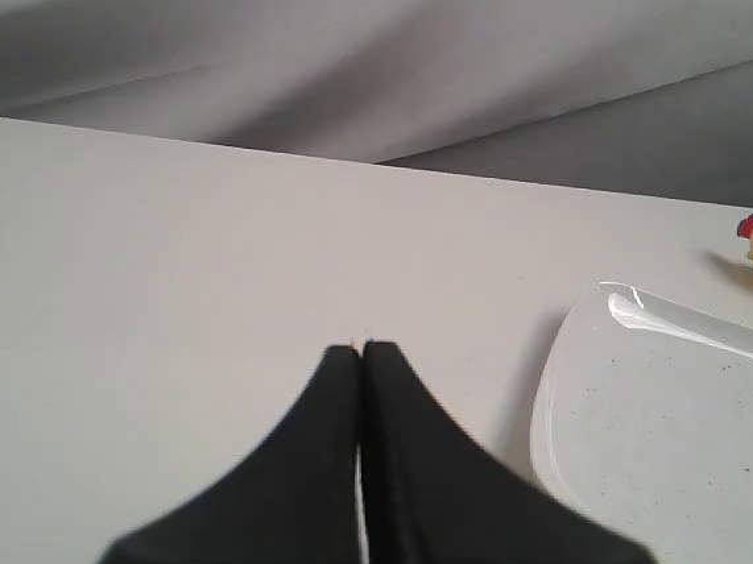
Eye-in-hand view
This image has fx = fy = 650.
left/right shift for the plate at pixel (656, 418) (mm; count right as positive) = 170
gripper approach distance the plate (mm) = 215
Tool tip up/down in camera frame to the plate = down
